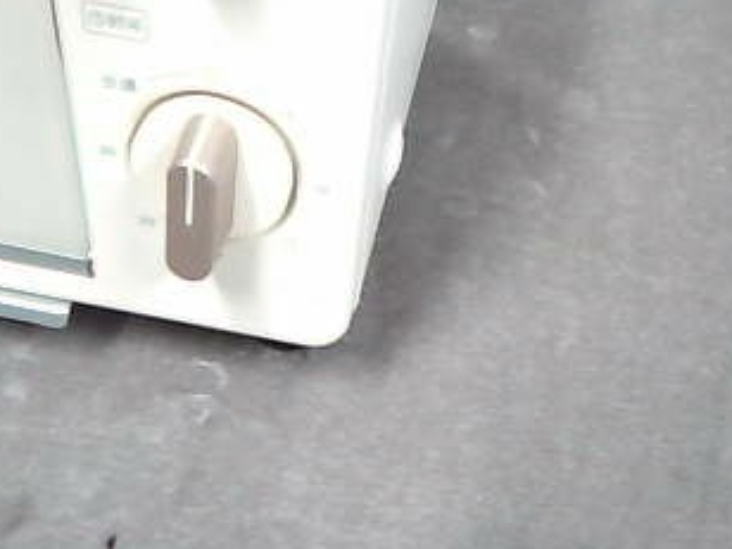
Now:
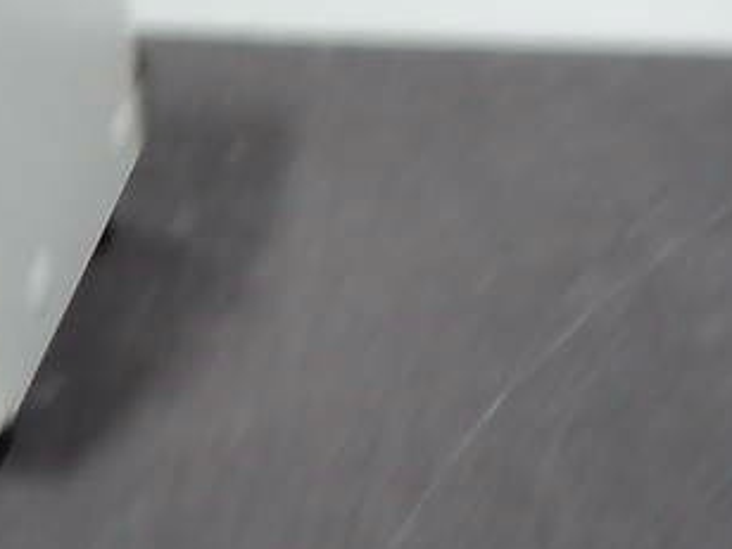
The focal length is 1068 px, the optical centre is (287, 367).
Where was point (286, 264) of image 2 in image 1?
[606, 105]
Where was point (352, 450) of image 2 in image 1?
[703, 374]
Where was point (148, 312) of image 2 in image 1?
[452, 156]
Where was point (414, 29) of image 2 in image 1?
out of view
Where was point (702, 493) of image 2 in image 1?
out of view
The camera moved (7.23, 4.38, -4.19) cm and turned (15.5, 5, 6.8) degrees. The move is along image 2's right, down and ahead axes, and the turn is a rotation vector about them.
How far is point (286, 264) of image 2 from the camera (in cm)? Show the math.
Match in image 1: (606, 105)
Lens distortion: small
With the camera's turn undone = (606, 105) rotated by (-15.5, -5, -6.8) degrees = (483, 372)
Parallax in x = 483 - 286 = 197 px
Pixels from centre = 483 - 287 = 196 px
Depth = (focal length · move right - pixels from centre · move ahead) / parallax = (1068 · 7.23 - 196 · (-4.19)) / 197 = (7721.64 - (-821.24)) / 197 = 8542.88 / 197 = 43.4 cm
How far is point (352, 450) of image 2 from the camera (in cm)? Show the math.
Match in image 1: (703, 374)
Lens distortion: small
With the camera's turn undone = (703, 374) rotated by (-15.5, -5, -6.8) degrees = (625, 620)
Parallax in x = 625 - 352 = 273 px
Pixels from centre = 625 - 287 = 338 px
Depth = (focal length · move right - pixels from centre · move ahead) / parallax = (1068 · 7.23 - 338 · (-4.19)) / 273 = (7721.64 - (-1416.22)) / 273 = 9137.86 / 273 = 33.5 cm
